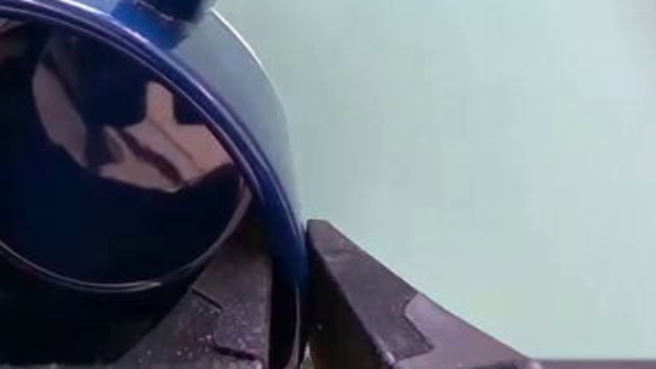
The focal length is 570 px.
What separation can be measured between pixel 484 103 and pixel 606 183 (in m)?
0.090

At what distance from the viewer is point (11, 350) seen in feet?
0.406

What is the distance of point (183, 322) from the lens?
6.5 cm

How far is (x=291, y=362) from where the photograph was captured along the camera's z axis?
0.295 ft

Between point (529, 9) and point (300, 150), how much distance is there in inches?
6.53

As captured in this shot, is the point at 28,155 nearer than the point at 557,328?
Yes

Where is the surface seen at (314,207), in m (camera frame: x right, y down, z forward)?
(-0.010, 0.015, 0.365)

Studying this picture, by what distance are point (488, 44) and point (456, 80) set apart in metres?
0.029

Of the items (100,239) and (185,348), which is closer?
(185,348)

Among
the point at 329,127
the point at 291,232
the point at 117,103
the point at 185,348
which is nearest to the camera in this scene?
the point at 185,348

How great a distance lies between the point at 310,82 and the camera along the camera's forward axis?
358 millimetres

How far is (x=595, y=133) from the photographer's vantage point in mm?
373

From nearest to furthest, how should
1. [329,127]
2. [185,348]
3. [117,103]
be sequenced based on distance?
[185,348]
[117,103]
[329,127]

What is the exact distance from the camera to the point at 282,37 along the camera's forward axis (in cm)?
35.4

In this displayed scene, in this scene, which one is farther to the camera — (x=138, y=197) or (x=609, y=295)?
(x=609, y=295)

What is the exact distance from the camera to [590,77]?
0.370 metres

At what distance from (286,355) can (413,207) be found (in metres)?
0.286

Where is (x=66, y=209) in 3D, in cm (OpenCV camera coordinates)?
(-6.6, 0.7, 13.6)

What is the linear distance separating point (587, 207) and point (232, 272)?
34.3cm

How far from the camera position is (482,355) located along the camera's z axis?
64 mm

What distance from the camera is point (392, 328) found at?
0.069m

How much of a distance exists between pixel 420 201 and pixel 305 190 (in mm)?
73

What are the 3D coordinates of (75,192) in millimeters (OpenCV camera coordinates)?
(-63, 2, 135)
